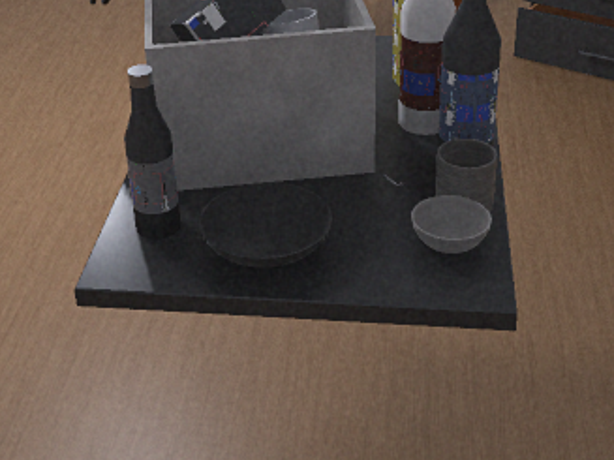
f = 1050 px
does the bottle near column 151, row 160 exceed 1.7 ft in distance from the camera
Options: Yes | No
Yes
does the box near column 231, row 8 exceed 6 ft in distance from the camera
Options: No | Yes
No
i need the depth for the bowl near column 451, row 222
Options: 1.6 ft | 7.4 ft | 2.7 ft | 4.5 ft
4.5 ft
